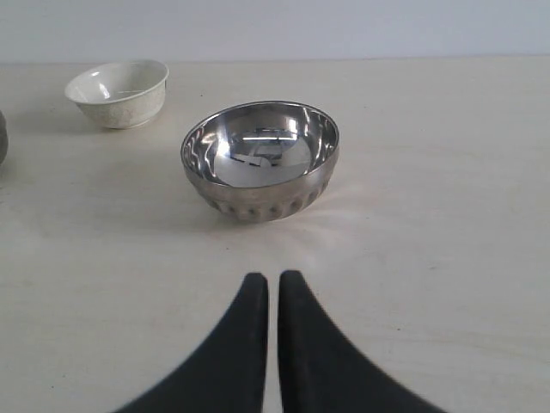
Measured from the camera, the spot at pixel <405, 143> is 0.455 m away.
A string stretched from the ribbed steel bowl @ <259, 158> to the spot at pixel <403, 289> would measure 0.164 m.
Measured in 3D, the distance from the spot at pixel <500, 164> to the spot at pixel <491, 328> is 0.191 m.
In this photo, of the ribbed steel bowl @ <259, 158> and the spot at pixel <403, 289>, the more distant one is the ribbed steel bowl @ <259, 158>.
